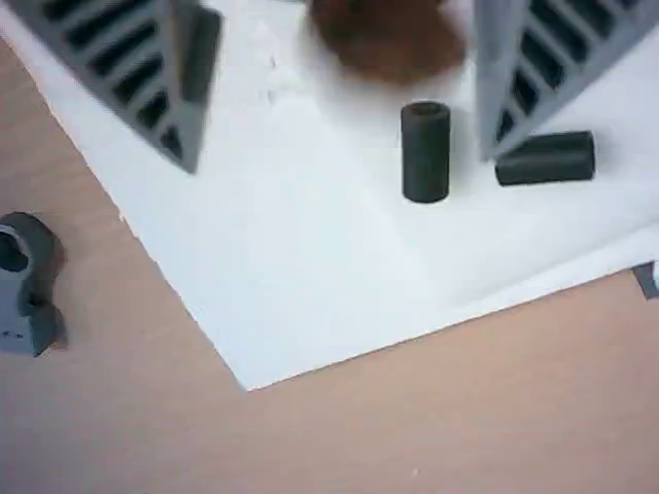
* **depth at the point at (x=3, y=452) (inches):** 10.2
